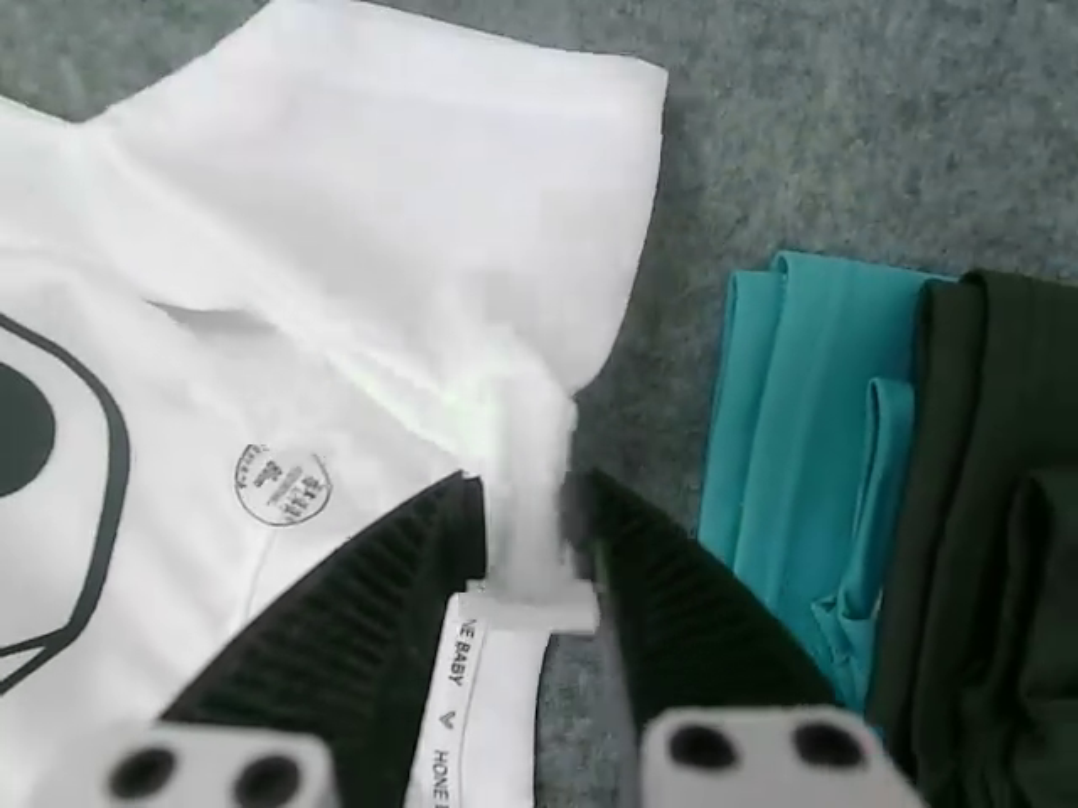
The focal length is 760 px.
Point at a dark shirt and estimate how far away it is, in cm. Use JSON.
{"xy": [994, 505], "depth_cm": 17.5}
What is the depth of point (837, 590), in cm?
19.7
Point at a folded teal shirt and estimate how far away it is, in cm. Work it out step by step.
Pixel: (809, 455)
Edges: (706, 451), (900, 493)
Apparent span = sqrt((900 - 706)^2 + (493 - 451)^2) = 198 px
Actual span ≈ 4.6 cm
Distance from the camera = focal length * actual span / apparent span = 760 * 4.6 / 198 = 17.7 cm
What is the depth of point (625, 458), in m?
0.193
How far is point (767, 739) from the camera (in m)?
0.076
